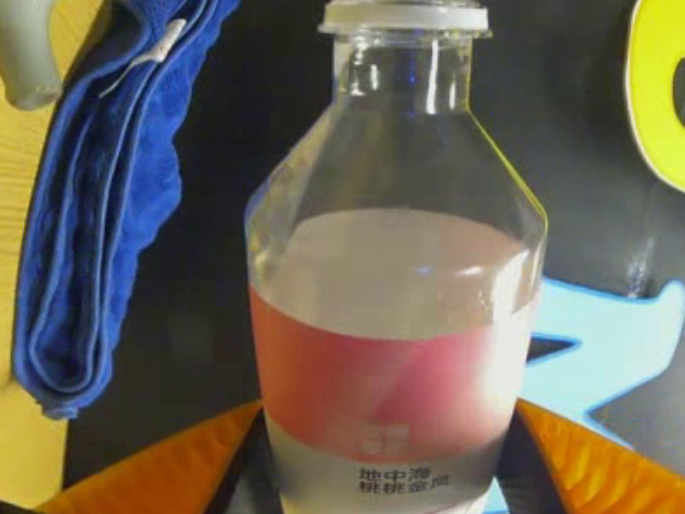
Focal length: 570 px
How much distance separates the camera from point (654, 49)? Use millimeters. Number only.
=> 511
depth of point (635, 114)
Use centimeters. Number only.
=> 51
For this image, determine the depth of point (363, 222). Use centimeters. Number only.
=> 9
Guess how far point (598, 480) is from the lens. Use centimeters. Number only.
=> 10
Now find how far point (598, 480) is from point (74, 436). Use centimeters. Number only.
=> 48
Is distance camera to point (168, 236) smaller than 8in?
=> No.
